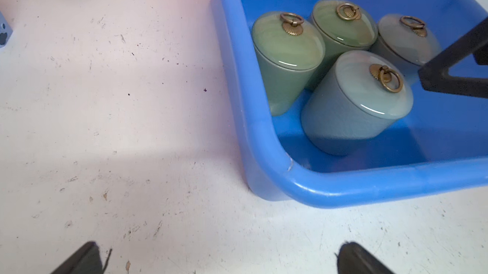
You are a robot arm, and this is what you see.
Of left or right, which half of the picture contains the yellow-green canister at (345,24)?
right
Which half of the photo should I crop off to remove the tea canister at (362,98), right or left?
right
